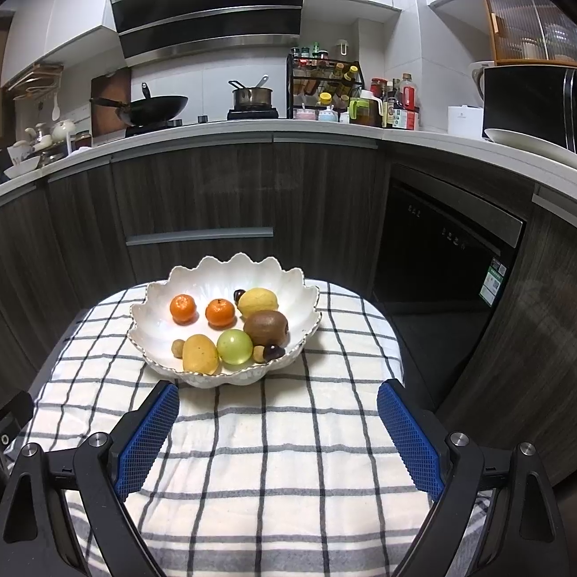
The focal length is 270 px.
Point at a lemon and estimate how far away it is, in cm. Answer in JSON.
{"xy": [258, 302], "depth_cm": 41.3}
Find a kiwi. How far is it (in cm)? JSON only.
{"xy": [267, 327], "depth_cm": 37.0}
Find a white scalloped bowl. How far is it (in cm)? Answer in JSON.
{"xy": [202, 277], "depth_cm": 49.3}
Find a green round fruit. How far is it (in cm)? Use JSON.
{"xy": [234, 347], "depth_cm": 34.7}
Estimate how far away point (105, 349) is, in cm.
39.5
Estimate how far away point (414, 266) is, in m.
0.724
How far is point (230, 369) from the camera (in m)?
0.364
